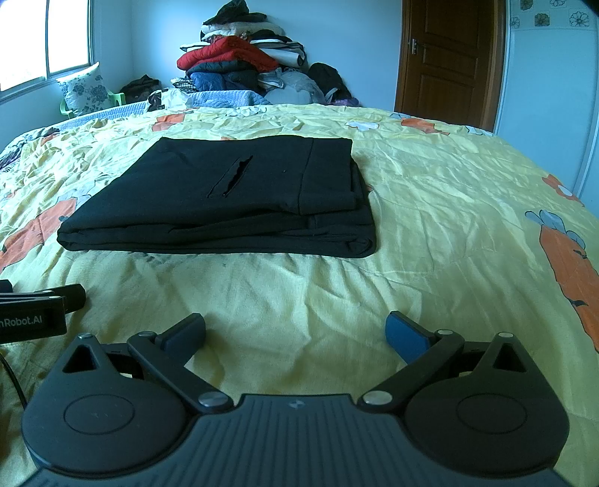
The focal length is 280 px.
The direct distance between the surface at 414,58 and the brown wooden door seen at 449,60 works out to 323 millimetres.
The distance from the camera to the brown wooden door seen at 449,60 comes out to 1708 millimetres.
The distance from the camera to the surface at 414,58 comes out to 1787 millimetres.
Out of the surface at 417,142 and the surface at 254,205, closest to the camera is the surface at 254,205.
